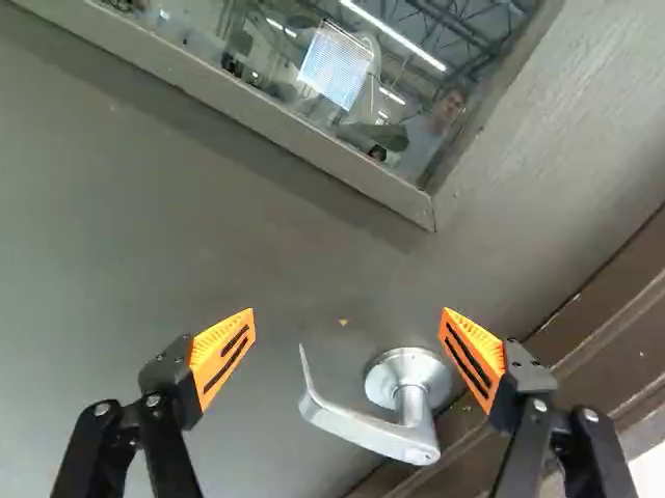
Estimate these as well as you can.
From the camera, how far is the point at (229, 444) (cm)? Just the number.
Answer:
29.0
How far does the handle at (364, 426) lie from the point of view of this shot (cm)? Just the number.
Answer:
18.4
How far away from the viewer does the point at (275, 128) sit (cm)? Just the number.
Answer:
16.0
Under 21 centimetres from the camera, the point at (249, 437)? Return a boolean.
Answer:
false
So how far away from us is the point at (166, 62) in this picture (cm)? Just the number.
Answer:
14.7
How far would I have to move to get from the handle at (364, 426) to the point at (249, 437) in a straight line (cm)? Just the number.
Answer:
17.8
